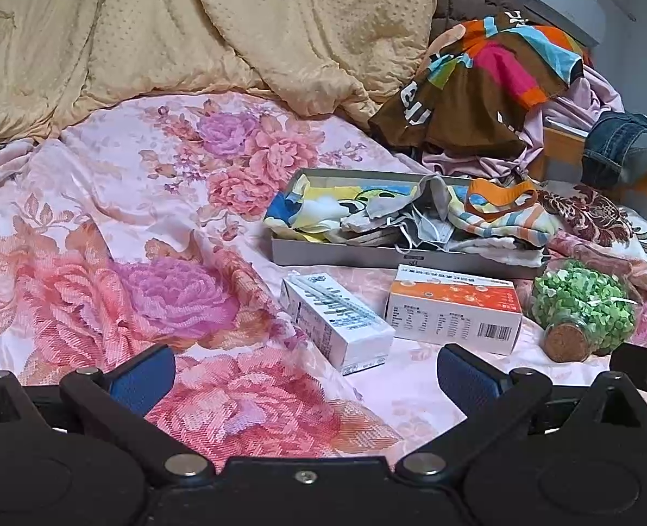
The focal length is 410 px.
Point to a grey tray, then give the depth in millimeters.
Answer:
(356, 256), 472 millimeters

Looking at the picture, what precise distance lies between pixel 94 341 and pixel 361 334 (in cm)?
19.9

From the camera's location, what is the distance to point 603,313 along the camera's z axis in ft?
1.174

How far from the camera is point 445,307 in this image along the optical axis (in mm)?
356

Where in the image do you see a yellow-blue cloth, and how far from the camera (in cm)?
[318, 207], 53.6 cm

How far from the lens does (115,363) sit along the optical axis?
0.242 metres

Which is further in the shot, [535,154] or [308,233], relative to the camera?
[535,154]

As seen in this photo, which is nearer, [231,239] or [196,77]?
[231,239]

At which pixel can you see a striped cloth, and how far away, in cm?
(514,218), 41.8 cm

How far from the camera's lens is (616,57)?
198.1cm

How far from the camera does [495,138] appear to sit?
68.1 centimetres

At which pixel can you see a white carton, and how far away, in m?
(334, 321), 0.334 m

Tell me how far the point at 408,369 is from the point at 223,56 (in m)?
0.742

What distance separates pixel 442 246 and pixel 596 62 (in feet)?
8.187

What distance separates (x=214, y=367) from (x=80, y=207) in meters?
0.207

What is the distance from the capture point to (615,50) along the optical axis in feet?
6.422

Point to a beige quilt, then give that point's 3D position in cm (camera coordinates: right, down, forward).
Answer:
(193, 0), at (-31.3, -64.2, 80.9)

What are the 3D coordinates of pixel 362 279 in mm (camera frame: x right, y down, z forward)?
(43, 19, 455)

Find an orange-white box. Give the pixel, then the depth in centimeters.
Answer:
(457, 310), 35.4 centimeters

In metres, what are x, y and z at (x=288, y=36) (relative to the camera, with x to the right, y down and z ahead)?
(-0.084, -0.571, 0.913)

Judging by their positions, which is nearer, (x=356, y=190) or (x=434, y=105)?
(x=356, y=190)

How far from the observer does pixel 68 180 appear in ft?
1.394

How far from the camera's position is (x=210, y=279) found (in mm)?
377
